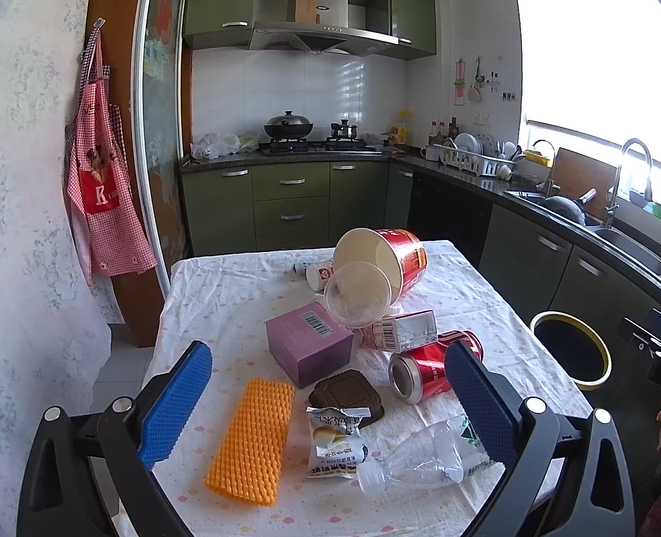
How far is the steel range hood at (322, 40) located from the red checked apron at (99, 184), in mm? 1591
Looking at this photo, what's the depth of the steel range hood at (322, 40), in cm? 143.6
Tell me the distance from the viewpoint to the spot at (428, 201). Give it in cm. 142.8
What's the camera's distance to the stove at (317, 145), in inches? 68.4
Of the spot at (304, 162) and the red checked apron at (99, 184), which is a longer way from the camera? spot at (304, 162)
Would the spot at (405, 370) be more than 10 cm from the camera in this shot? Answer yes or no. Yes
